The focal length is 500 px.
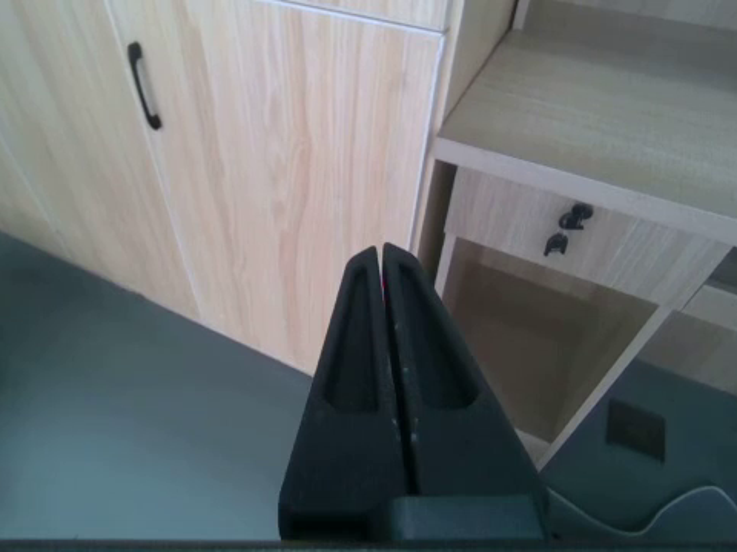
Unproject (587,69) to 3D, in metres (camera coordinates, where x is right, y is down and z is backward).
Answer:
(0.291, -0.275, -0.698)

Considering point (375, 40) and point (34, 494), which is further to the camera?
point (34, 494)

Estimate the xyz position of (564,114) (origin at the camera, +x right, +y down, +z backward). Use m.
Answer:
(0.234, -0.194, -0.625)

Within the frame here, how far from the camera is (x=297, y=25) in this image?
547 millimetres

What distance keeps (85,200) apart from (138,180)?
19.2cm

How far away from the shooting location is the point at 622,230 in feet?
1.93

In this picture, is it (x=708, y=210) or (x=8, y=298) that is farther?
(x=8, y=298)

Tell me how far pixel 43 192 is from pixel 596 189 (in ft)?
3.28

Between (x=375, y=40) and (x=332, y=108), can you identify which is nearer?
(x=375, y=40)

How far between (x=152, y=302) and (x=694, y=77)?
1.09 metres

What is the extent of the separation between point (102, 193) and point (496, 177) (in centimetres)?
70.6

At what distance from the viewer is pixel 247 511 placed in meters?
0.90

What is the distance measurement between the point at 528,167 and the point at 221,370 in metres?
0.77

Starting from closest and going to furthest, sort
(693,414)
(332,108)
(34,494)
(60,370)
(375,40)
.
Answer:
(375,40) < (332,108) < (34,494) < (60,370) < (693,414)

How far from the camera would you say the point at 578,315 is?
1129 millimetres

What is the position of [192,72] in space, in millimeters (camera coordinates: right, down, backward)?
(-225, -261, -636)

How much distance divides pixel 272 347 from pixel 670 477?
86.0 centimetres

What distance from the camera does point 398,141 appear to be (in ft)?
1.96

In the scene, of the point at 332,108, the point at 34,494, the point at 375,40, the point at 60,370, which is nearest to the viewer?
the point at 375,40

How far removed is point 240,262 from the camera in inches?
34.05

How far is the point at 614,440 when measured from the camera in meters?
1.12

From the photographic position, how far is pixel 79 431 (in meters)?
0.96

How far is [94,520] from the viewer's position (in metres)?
0.87
